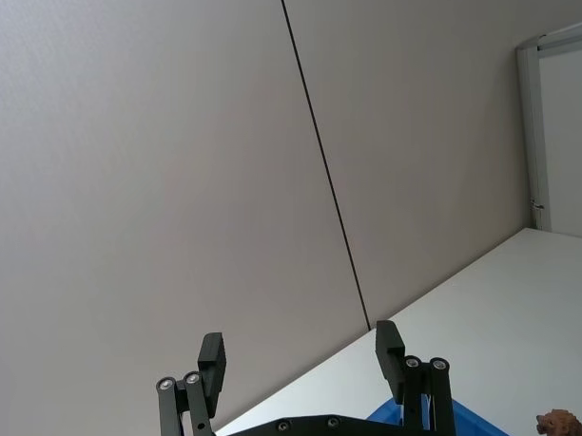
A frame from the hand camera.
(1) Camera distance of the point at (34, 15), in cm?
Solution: 34.9 cm.
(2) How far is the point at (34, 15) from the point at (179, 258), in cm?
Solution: 28.5 cm.
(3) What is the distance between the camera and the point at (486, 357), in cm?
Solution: 50.1 cm.
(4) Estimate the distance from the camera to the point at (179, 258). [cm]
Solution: 45.3 cm.
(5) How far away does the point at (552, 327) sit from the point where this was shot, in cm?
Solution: 52.0 cm.
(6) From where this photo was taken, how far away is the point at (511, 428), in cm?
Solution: 40.5 cm.
